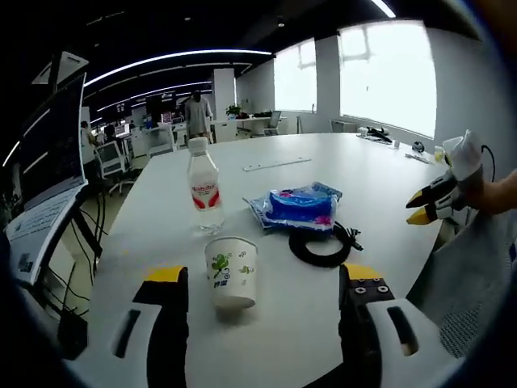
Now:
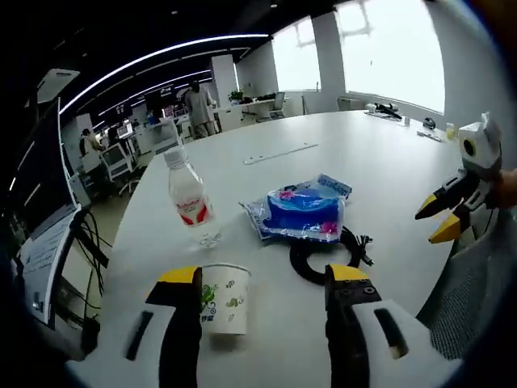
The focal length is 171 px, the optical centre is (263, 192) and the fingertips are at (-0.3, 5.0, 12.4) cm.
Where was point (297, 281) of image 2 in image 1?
[297, 264]
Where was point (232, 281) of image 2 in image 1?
[244, 252]
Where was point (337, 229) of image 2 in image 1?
[330, 222]
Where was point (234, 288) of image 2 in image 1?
[246, 259]
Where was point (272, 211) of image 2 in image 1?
[274, 205]
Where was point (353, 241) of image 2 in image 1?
[344, 233]
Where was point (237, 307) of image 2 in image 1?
[249, 275]
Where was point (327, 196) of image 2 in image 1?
[321, 197]
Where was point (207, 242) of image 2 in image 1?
[210, 229]
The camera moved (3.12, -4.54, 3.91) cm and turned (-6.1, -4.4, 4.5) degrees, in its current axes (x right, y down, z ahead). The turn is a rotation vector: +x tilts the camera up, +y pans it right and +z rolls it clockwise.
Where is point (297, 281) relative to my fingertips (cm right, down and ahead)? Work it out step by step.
Same point in image 1: (297, 264)
Lens distortion: too large to triangulate
Depth: about 21.2 cm
Right of the camera: about 4.7 cm
Down from the camera: about 12.5 cm
From the fingertips = (right, down, depth) - fingertips = (4.7, 12.5, 21.2) - (-0.3, 5.0, 12.4) = (5.0, 7.5, 8.8) cm
Between the fingers? no
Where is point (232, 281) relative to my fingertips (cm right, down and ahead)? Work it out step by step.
Same point in image 1: (244, 252)
Lens distortion: too large to triangulate
Depth: about 16.9 cm
Right of the camera: about -3.5 cm
Down from the camera: about 9.9 cm
From the fingertips = (right, down, depth) - fingertips = (-3.5, 9.9, 16.9) - (-0.3, 5.0, 12.4) = (-3.2, 4.9, 4.5) cm
Between the fingers? no
